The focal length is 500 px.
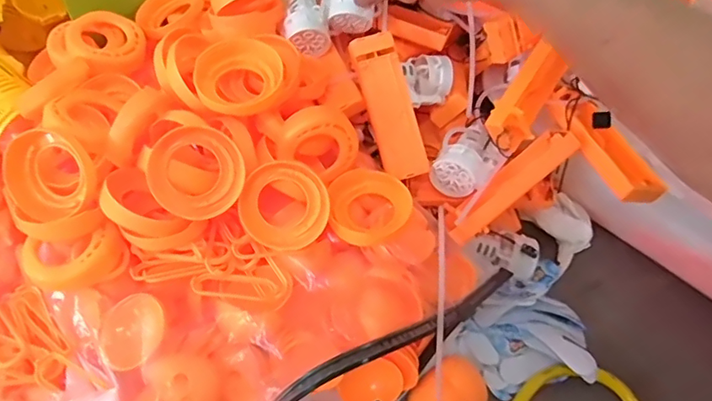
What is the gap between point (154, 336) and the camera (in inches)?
11.20

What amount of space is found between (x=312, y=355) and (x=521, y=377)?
15.3cm

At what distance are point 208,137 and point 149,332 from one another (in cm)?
12.1

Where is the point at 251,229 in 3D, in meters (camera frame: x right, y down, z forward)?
(-0.068, 0.019, 0.319)

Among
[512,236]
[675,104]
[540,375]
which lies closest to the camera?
[675,104]

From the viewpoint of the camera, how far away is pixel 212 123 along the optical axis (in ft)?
1.057

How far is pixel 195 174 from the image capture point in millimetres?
308

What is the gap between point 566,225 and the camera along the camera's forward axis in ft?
1.399

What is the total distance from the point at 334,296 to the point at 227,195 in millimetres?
93

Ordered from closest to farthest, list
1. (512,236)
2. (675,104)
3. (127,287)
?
(675,104)
(127,287)
(512,236)

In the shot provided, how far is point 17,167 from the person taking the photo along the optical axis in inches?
11.75

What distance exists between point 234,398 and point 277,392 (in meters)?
0.039

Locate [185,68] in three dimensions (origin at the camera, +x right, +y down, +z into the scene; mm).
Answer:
(-113, -87, 320)

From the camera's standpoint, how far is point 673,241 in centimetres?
40.4

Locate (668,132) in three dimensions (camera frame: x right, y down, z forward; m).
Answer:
(0.165, -0.036, 0.280)

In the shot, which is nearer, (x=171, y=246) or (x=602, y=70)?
(x=602, y=70)

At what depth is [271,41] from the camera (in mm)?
339

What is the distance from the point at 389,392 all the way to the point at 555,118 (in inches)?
9.21

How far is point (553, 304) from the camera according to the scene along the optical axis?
1.289 ft

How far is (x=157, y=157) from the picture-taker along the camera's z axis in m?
0.295

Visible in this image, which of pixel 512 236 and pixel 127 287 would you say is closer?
pixel 127 287

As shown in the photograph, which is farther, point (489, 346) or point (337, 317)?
point (489, 346)

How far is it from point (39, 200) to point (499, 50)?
34.0cm
